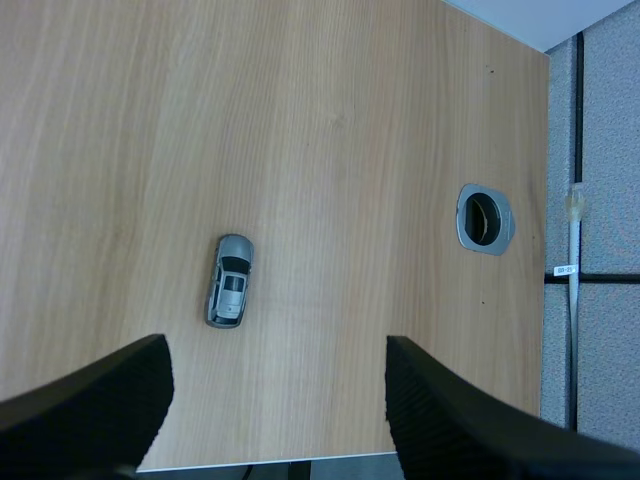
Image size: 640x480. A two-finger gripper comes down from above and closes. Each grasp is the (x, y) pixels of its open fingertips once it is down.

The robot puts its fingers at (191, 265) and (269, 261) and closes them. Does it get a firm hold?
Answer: Yes

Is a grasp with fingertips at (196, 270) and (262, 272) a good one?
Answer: Yes

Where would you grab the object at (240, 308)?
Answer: [[195, 275], [258, 285]]

